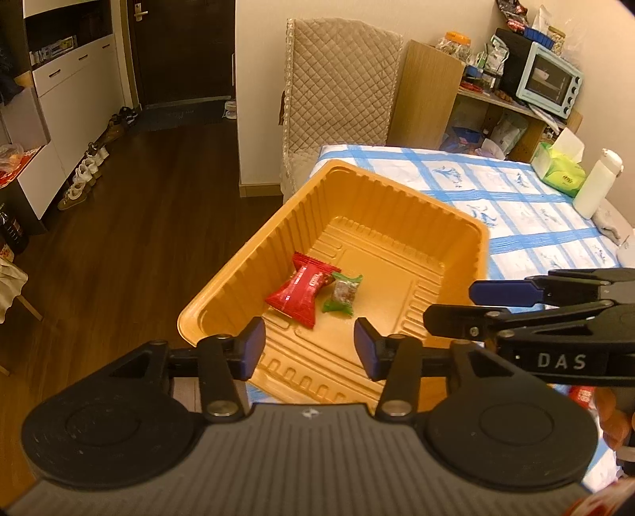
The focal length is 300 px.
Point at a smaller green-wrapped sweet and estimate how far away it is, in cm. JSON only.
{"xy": [343, 293], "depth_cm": 28.3}
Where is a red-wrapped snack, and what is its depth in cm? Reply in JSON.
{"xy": [299, 293], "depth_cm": 27.1}
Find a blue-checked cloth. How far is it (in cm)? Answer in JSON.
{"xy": [515, 206], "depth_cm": 46.7}
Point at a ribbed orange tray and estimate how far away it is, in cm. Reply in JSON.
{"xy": [278, 237], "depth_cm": 28.1}
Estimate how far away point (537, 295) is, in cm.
14.7
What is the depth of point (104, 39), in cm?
149.0
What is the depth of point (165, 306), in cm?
109.6
